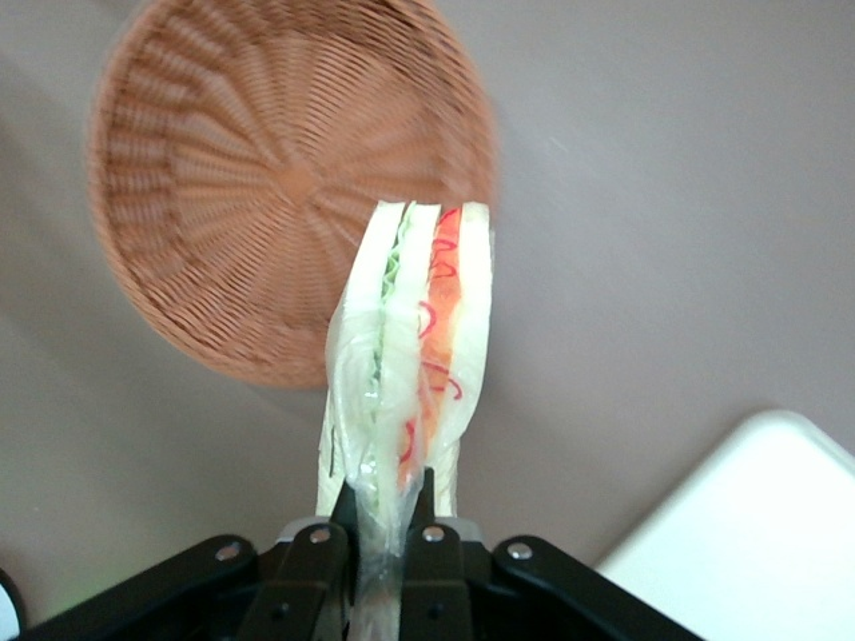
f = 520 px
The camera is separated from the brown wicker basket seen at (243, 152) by 15.6 inches.
